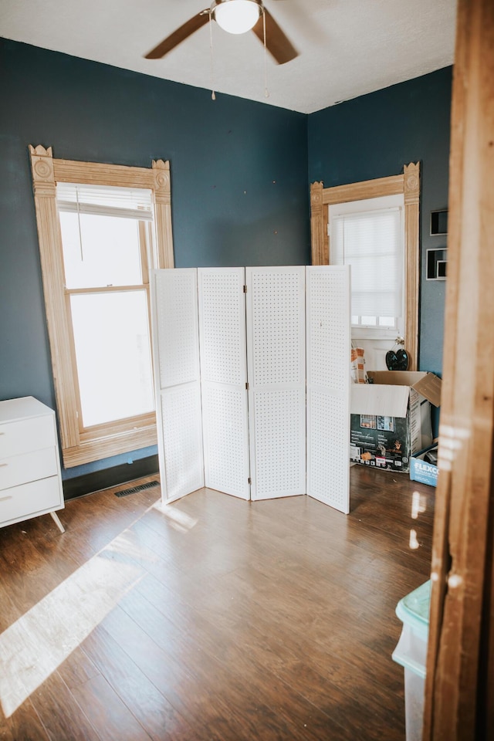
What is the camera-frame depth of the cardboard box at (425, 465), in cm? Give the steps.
Edge pixels: (434, 443), (434, 487)
Physical span parallel to the image plane ~ 33.9 cm
Apparent span = 487 - 443 = 44 px
Focal length ~ 530 px
Distance = focal length * physical span / apparent span = 530 * 33.9 / 44 = 408.3 cm
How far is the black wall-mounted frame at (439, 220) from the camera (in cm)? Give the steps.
Edge pixels: (439, 209), (439, 235)
Physical span parallel to the image plane ~ 22.3 cm
Apparent span = 235 - 209 = 26 px
Distance = focal length * physical span / apparent span = 530 * 22.3 / 26 = 454.6 cm
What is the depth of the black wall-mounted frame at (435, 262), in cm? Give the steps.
Edge pixels: (436, 248), (436, 280)
Physical span parallel to the image plane ~ 27.7 cm
Apparent span = 280 - 248 = 32 px
Distance = focal length * physical span / apparent span = 530 * 27.7 / 32 = 458.8 cm
